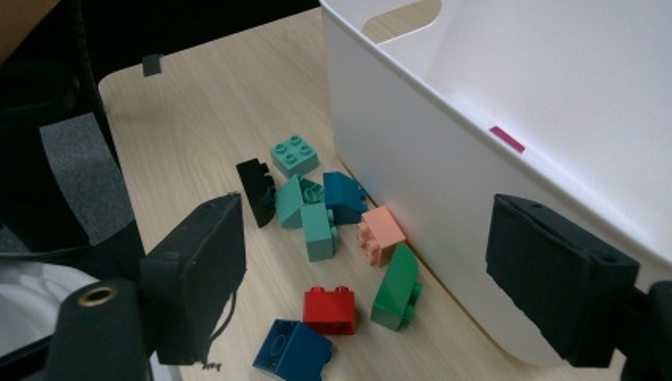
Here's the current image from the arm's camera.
Order point [633, 330] and the red brick at [330, 308] by distance to the camera: which is closest?
=> point [633, 330]
Order point [652, 181] and point [236, 246] by distance to the camera: which is closest?
=> point [236, 246]
Order the green brick at [400, 286] and point [314, 27] by distance to the camera: which is closest?
=> the green brick at [400, 286]
Order point [81, 138] and the salmon brick at [379, 235] by distance to the camera: which is closest?
=> the salmon brick at [379, 235]
What's the z-distance of point [647, 192] from the camera in centimeters?
=> 24.9 cm
